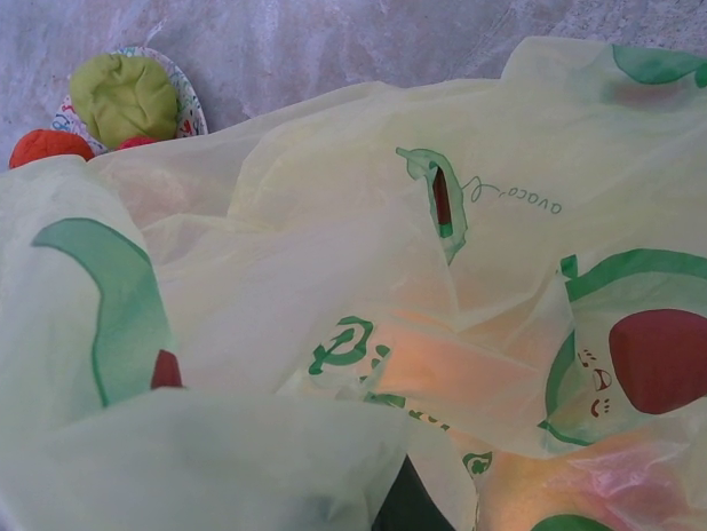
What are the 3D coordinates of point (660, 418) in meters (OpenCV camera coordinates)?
(0.112, 0.056, 0.161)

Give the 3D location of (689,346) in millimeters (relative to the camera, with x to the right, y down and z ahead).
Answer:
(118, 28, 156)

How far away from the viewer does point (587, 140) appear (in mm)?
189

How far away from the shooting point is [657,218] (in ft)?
0.568

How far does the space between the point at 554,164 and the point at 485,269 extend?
54 mm

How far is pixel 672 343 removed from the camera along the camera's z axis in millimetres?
158

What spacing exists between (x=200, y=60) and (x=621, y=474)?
14.08 inches

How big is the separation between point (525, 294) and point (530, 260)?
0.59 inches

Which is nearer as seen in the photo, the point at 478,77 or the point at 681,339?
the point at 681,339

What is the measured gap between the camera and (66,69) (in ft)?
1.443

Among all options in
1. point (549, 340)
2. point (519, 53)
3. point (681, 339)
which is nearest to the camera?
point (681, 339)

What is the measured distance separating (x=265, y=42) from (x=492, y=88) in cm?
16.8

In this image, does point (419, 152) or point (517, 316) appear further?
point (419, 152)

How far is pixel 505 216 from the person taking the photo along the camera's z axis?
0.648 feet

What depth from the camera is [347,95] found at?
245mm

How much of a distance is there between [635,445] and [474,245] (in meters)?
0.098

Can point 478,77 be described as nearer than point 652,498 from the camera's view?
No

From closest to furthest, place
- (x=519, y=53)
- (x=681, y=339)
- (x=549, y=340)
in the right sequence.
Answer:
(x=681, y=339) → (x=549, y=340) → (x=519, y=53)

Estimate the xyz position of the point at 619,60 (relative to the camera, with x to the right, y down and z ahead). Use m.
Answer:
(0.111, -0.086, 0.185)

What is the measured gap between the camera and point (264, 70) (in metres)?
0.299

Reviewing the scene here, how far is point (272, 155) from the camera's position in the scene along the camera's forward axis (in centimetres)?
23.4

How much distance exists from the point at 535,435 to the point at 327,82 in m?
0.220

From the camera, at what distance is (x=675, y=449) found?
0.511 ft
